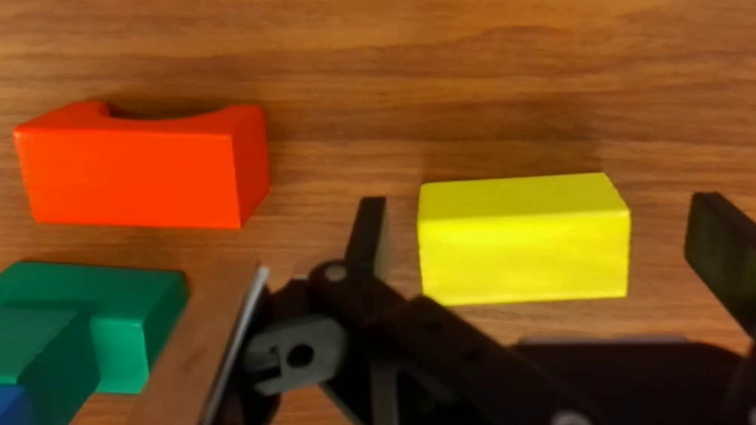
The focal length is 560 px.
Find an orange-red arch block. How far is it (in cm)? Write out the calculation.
Location: (132, 179)
Edges: (139, 226), (142, 119)
Size in the image = sqrt((142 - 139)**2 + (226 - 119)**2) = 107 px
Actual size ~ 3.1 cm
Distance from the camera = focal length * actual size / size in the image = 560 * 3.1 / 107 = 16.2 cm
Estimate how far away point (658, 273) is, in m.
0.195
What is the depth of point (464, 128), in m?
0.178
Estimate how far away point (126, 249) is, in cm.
19.5
